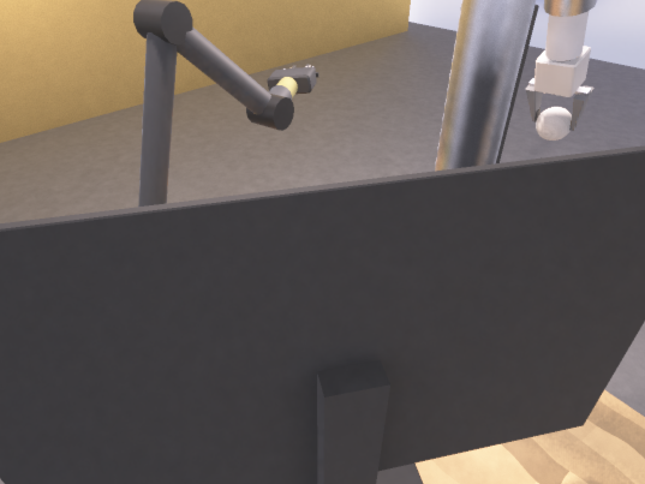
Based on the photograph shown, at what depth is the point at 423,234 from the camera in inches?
12.66

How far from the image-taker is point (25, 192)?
7.963 ft

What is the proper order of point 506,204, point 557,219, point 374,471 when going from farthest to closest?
point 374,471, point 557,219, point 506,204

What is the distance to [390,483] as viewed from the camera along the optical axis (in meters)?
0.577

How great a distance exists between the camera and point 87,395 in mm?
337

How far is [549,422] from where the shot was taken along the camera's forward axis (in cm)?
53.6

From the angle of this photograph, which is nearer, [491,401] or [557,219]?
[557,219]

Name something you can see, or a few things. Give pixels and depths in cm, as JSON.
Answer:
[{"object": "ball", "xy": [554, 124], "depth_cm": 80.6}]

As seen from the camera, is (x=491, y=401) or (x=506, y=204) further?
(x=491, y=401)

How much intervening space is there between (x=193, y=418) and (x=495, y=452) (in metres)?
0.434

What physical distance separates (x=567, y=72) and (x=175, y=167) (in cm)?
232.9

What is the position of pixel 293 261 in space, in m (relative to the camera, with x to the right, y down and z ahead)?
(-0.020, 0.013, 0.308)

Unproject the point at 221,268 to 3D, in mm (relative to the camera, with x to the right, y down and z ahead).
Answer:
(-67, 17, 297)

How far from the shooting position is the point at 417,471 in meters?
0.590

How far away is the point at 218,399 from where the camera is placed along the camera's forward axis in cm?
37.5

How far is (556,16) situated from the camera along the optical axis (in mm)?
658

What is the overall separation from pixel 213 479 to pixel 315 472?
106 millimetres

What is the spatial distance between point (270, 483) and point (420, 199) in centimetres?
34.8
